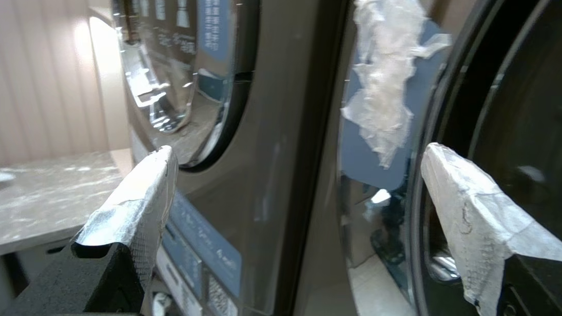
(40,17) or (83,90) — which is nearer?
(40,17)

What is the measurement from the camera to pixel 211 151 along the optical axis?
1.544ft

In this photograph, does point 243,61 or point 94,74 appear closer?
point 243,61

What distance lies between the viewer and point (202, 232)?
0.565m

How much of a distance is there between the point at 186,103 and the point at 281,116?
0.704ft

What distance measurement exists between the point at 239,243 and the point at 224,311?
0.188 m

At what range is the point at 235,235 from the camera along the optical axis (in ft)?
1.560

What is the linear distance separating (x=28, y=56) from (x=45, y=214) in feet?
1.976

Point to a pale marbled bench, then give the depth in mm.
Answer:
(20, 206), 1094 mm

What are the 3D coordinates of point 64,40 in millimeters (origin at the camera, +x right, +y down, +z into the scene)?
(-829, -452, 1252)

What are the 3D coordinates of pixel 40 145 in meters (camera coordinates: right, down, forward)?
(-1.002, -0.052, 1.349)

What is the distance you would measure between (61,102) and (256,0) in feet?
4.286

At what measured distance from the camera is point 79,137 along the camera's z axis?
1.421 m

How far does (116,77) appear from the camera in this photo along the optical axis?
4.529 feet

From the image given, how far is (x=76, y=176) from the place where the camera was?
1.296 metres

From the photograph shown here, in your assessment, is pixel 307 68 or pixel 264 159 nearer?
pixel 307 68

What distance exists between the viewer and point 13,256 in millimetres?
1041

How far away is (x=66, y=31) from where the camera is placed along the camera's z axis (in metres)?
1.246
